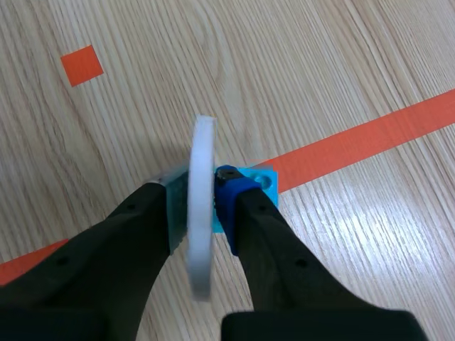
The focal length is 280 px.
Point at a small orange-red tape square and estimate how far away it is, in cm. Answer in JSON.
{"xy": [81, 63], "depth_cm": 17.8}
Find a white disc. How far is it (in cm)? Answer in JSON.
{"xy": [201, 174], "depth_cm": 9.3}
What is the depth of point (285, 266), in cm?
6.4
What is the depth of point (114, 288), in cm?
7.4
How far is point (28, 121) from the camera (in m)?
0.169
